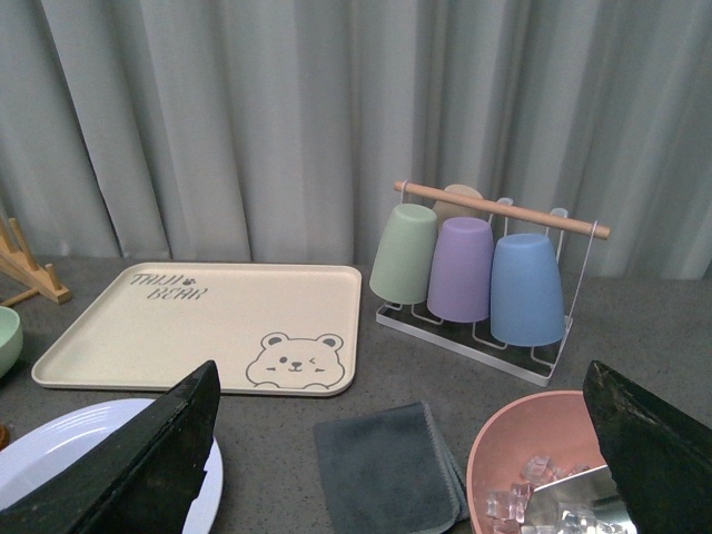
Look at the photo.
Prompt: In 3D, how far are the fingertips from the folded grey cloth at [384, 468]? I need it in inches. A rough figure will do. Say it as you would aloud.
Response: thirteen inches

